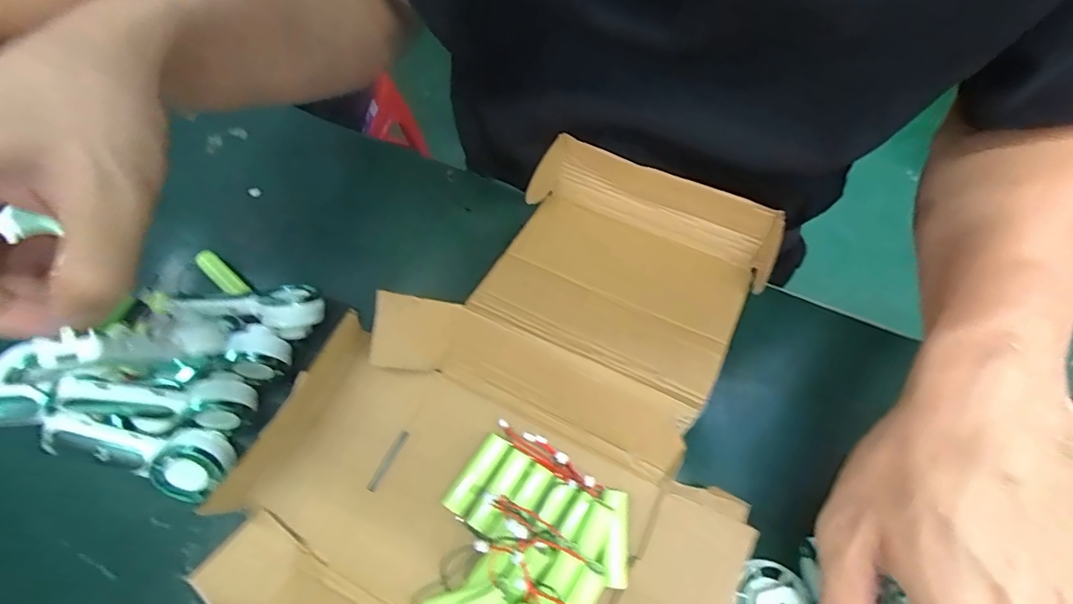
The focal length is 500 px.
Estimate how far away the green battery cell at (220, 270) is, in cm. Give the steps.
Endpoints: (199, 252), (245, 295)
True size: about 4.4 cm
Size in the image = sqrt((245 - 199)^2 + (295 - 252)^2) = 63 px
Depth = focal length * true size / size in the image = 500 * 4.4 / 63 = 34.9 cm
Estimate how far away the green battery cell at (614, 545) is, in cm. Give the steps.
Endpoints: (614, 489), (614, 589)
True size: about 5.5 cm
Size in the image = 589 - 489 = 100 px
Depth = focal length * true size / size in the image = 500 * 5.5 / 100 = 27.5 cm
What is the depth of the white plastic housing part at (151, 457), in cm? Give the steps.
Endpoints: (40, 434), (237, 461)
True size: about 11.3 cm
Size in the image = sqrt((237 - 40)^2 + (461 - 434)^2) = 199 px
Depth = focal length * true size / size in the image = 500 * 11.3 / 199 = 28.4 cm
